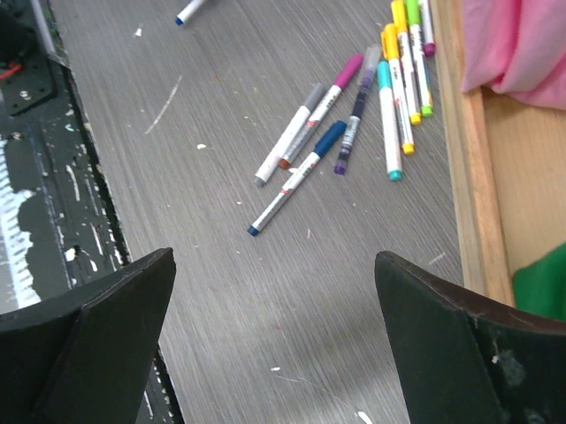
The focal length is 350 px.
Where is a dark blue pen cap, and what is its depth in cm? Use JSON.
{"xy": [337, 128], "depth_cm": 33.7}
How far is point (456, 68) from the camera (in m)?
0.28
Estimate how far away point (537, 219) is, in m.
0.29
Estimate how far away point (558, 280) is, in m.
0.26
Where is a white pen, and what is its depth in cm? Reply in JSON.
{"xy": [270, 163], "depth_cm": 34.3}
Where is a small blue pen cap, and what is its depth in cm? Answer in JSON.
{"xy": [384, 74], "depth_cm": 34.1}
